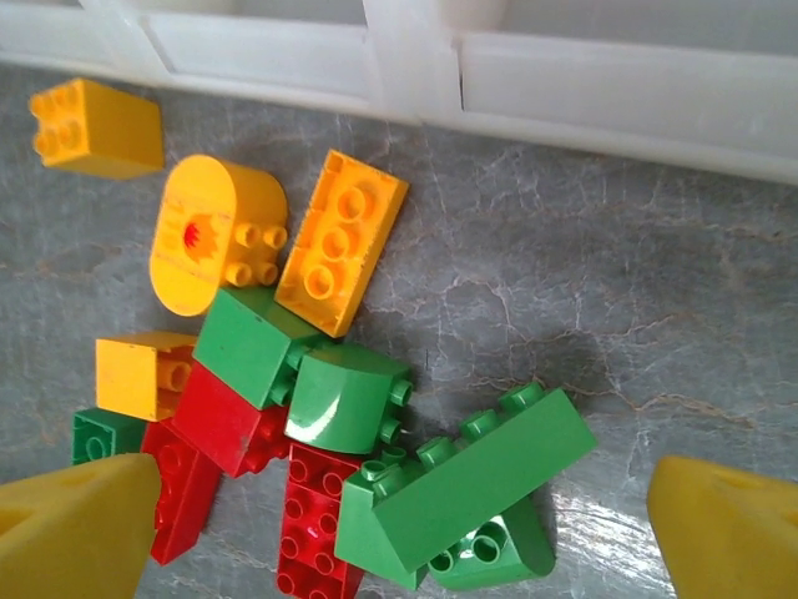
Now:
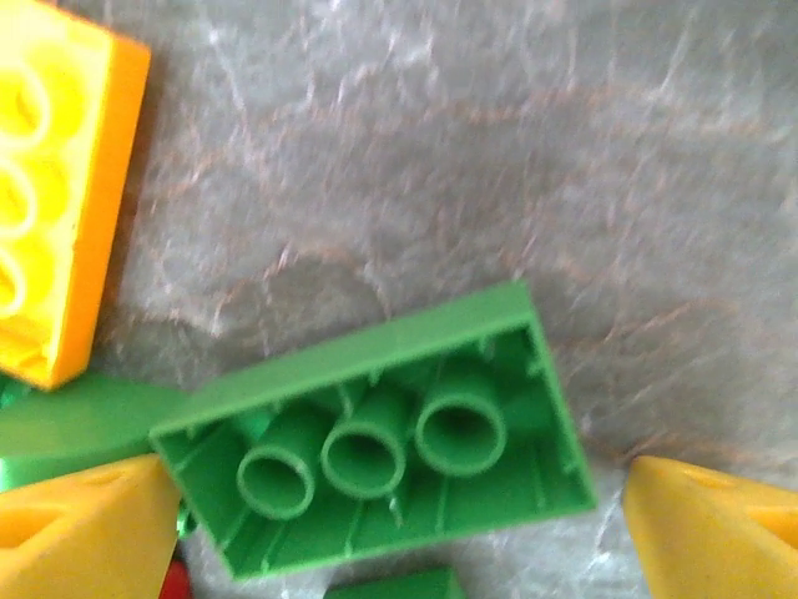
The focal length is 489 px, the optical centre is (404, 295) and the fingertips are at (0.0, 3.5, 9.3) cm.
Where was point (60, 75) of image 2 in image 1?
[369, 194]
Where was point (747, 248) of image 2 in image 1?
[703, 285]
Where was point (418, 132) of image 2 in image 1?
[528, 222]
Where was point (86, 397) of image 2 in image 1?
[349, 348]
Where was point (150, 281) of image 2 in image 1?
[385, 291]
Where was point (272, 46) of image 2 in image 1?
[462, 183]
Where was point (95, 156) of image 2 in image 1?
[378, 228]
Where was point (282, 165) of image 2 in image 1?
[460, 236]
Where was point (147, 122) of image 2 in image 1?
[399, 215]
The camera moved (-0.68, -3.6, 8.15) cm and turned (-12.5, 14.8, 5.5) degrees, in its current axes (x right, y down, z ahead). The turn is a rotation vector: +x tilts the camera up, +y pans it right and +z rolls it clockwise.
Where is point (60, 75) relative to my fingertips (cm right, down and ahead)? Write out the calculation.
In image 1: (369, 194)
Lens distortion: small
With the camera's turn undone = (369, 194) rotated by (12.5, -14.8, -5.5) degrees = (212, 76)
Disparity in x = 212 - 60 = 152 px
Pixels from centre = 212 - 404 = -192 px
Depth = (focal length · move right - pixels from centre · move ahead) / disparity = (489 · (-0.68) - (-192) · 8.15) / 152 = (-332.52 - (-1564.8)) / 152 = 1232.28 / 152 = 8.1 cm
Right of the camera = (x - centre x) · depth / focal length = (60 - 404) · 8.1 / 489 = -5.7 cm
Down from the camera = (y - centre y) · depth / focal length = (75 - 295) · 8.1 / 489 = -3.6 cm
Offset = (right, down, depth) - fingertips = (-5.7, -3.6, 8.1) - (0.0, 3.5, 9.3) = (-5.7, -7.1, -1.2) cm
Between the fingers? no
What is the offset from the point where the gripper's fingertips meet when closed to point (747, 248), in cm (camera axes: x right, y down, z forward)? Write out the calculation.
In image 1: (703, 285)
Lens distortion: small
With the camera's turn undone = (703, 285) rotated by (12.5, -14.8, -5.5) degrees = (550, 162)
Disparity in x = 550 - 747 = -197 px
Pixels from centre = 550 - 404 = 146 px
Depth = (focal length · move right - pixels from centre · move ahead) / disparity = (489 · (-0.68) - 146 · 8.15) / (-197) = (-332.52 - 1189.9) / (-197) = -1522.42 / (-197) = 7.7 cm
Right of the camera = (x - centre x) · depth / focal length = (747 - 404) · 7.7 / 489 = 5.4 cm
Down from the camera = (y - centre y) · depth / focal length = (248 - 295) · 7.7 / 489 = -0.7 cm
Offset = (right, down, depth) - fingertips = (5.4, -0.7, 7.7) - (0.0, 3.5, 9.3) = (5.4, -4.2, -1.6) cm
Between the fingers? no
